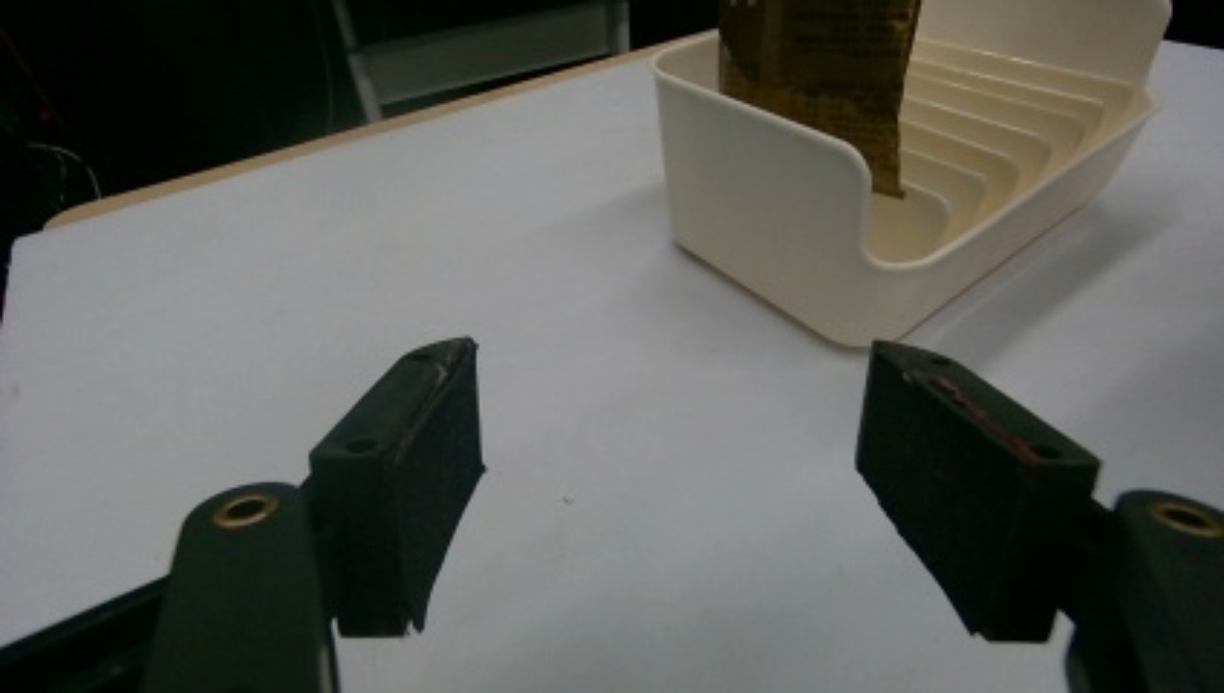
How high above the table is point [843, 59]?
10.3 cm.
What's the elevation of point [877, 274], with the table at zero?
4.4 cm.
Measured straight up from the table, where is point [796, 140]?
8.5 cm.
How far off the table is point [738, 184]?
5.7 cm.
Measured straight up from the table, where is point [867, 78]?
9.8 cm.
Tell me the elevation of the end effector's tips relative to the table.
10.3 cm.
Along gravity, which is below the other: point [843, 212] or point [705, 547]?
Point [705, 547].
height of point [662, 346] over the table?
0.0 cm.
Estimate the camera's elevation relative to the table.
18.6 cm.
